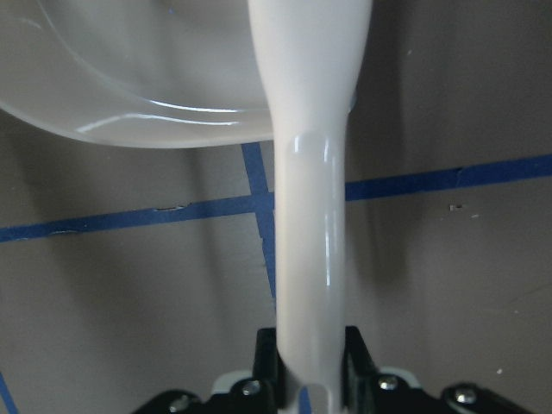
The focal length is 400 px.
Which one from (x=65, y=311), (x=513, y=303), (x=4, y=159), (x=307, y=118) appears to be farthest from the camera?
(x=65, y=311)

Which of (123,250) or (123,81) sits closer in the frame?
(123,81)

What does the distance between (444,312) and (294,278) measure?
0.117m

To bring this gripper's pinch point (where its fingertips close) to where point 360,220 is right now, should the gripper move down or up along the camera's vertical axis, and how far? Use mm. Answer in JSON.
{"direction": "up", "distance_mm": 52}

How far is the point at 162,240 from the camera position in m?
0.235

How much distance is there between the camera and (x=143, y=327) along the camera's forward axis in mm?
258

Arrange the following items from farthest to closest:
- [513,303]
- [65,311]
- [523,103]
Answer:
[65,311] > [513,303] > [523,103]

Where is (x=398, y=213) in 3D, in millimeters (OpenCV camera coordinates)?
(60, 2, 199)

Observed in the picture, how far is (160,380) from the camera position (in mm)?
269

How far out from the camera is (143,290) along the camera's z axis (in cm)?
24.9

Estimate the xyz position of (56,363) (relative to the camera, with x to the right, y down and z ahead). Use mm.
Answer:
(-159, 112, 287)

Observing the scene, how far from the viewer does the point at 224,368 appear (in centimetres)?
25.3

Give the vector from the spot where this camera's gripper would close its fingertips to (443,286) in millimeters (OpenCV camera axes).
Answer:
(73, -18, 45)

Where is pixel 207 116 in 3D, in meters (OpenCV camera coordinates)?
(-0.035, -0.046, 0.201)

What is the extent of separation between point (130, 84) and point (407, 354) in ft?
0.680

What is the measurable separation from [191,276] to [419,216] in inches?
5.22

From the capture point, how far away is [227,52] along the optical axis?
19.1cm

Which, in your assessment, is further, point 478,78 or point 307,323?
point 478,78

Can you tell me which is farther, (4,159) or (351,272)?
(4,159)

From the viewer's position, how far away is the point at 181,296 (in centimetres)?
24.4

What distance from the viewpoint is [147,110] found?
20.6cm

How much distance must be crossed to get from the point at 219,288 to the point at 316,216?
0.410 feet

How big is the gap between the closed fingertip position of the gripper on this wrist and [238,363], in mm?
104

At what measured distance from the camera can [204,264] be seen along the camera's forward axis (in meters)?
0.234

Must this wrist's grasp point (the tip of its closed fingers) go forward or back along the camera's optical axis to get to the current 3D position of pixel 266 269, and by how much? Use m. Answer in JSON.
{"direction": "forward", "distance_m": 0.065}

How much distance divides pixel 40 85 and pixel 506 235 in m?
0.232

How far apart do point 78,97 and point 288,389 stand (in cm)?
16.7
